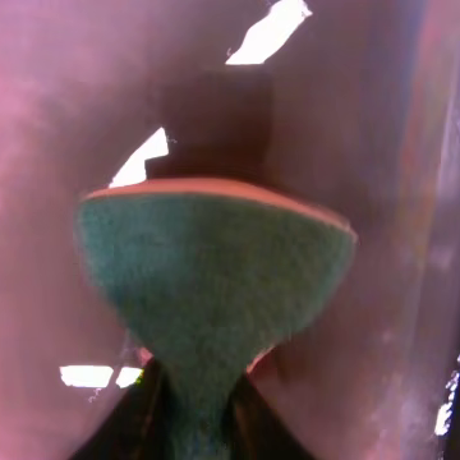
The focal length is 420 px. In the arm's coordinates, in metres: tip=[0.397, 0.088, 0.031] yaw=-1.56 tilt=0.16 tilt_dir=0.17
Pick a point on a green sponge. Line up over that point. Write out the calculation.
Green sponge: at (216, 260)
Where the gripper would land: (190, 380)
Error right in the picture ≈ 0.005 m
Error up in the picture ≈ 0.031 m
Picture right, in the arm's axes = (cos(yaw), sin(yaw)) = (cos(-1.56), sin(-1.56)) = (0.011, -1.000)
Picture up, in the arm's axes = (-sin(yaw), cos(yaw)) = (1.000, 0.011)
Move = error right · picture right + error up · picture up = 0.005 · (0.011, -1.000) + 0.031 · (1.000, 0.011) = (0.031, -0.005) m
Goal = tip + move = (0.397, 0.088) + (0.031, -0.005) = (0.428, 0.083) m
Distance to move = √(0.031² + (-0.005)²) = 0.031 m
Lined up already (within 0.02 m)? 0.031 ≥ 0.02, so no
